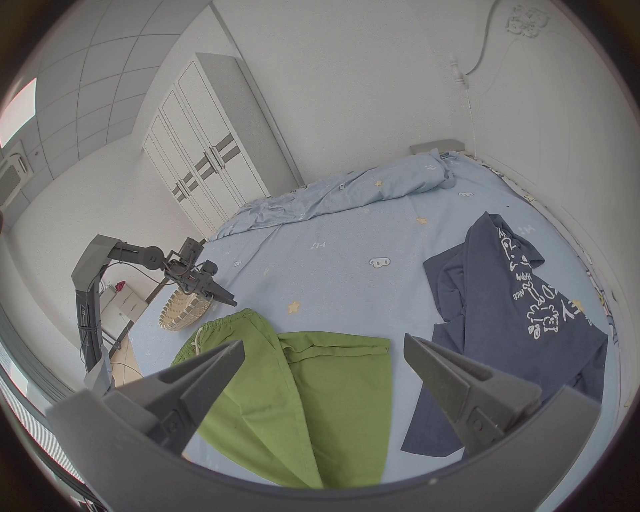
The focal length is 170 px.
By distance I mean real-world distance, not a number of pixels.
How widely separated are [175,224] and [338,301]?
341.3 centimetres

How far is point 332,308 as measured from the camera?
14.38 inches

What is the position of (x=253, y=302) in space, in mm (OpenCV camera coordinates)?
(-194, 137, 481)

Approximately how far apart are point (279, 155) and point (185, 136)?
39.39 inches

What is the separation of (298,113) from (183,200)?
1.806m

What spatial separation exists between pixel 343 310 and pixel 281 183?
155.3cm

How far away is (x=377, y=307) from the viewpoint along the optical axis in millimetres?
323

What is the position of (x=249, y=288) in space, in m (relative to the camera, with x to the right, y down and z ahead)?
(-0.231, 0.108, 0.542)

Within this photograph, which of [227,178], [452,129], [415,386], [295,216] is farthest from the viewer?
[227,178]

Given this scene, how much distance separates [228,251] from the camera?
2.952 feet

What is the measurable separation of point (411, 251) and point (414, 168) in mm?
443

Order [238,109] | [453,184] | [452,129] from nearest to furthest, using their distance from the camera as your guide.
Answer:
[453,184]
[452,129]
[238,109]

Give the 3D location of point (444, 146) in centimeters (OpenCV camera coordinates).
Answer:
(90.1, -78.9, 94.0)

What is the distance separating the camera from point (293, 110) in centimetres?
132.1

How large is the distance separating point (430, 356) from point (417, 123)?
5.627 feet

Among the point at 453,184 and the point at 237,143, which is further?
the point at 237,143

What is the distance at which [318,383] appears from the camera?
9.68 inches

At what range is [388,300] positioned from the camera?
1.060 ft

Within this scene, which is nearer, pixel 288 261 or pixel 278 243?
pixel 288 261

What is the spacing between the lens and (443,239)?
37.5 centimetres

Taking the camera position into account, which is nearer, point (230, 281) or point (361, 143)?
point (230, 281)

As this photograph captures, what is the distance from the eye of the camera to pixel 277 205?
92.2 cm

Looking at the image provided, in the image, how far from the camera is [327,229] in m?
0.639
